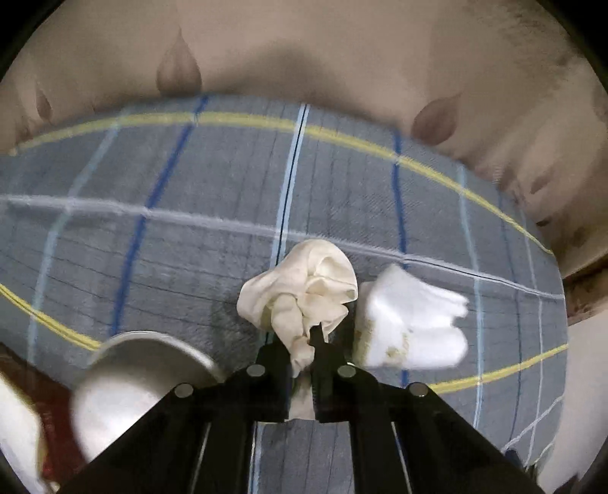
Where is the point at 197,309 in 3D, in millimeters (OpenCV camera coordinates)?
(-58, 27, 122)

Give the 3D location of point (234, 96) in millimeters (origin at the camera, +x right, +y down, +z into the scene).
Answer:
(-59, -150, 166)

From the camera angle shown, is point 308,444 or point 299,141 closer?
point 308,444

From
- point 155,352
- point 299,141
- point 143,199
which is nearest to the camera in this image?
point 155,352

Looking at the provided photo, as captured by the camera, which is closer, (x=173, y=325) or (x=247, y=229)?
(x=173, y=325)

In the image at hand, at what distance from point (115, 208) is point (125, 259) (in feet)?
0.140

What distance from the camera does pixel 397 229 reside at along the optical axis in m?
0.166

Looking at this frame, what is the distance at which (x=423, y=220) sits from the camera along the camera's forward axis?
0.176 m

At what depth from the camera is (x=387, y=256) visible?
0.157 m

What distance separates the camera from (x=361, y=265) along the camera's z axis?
15.0 cm

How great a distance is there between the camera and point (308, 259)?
0.403ft

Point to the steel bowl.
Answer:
[125, 376]

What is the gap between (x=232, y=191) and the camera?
0.482 ft

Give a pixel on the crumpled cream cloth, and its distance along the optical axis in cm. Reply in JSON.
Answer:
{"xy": [304, 292], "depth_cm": 11.7}

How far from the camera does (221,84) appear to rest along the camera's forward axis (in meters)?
0.165

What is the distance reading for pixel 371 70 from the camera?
0.154m

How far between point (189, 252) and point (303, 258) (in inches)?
2.71

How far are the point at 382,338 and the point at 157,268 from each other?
0.136 meters

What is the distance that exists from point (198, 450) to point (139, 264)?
0.371 feet
